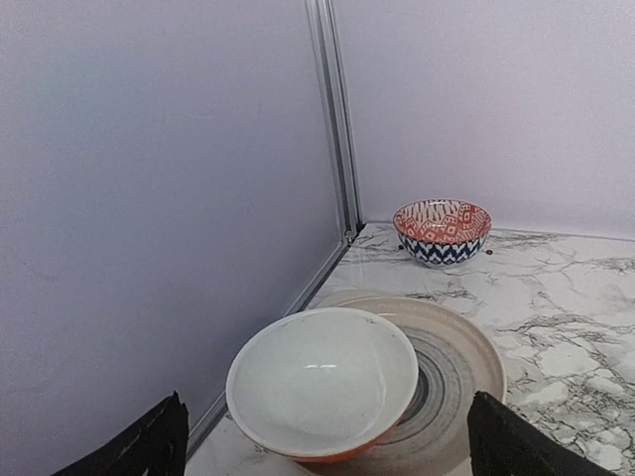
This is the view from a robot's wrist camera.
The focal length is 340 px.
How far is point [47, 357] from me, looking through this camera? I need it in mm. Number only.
152
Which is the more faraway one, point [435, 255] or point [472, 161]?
point [472, 161]
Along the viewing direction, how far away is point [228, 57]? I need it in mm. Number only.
292
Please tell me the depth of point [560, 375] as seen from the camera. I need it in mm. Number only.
214
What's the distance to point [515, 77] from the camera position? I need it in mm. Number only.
371
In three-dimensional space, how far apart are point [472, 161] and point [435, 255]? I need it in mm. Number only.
201
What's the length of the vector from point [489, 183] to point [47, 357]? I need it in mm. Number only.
544
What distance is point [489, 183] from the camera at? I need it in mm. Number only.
456
